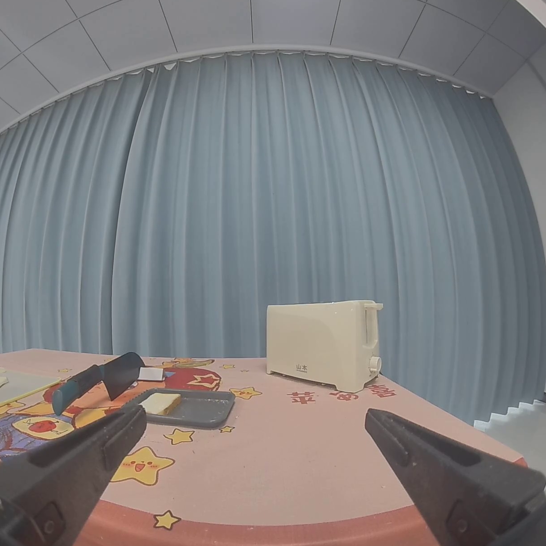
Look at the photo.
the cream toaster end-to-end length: 0.235 m
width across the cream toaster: 0.149 m
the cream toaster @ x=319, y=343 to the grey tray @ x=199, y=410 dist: 0.238 m
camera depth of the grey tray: 0.319 m
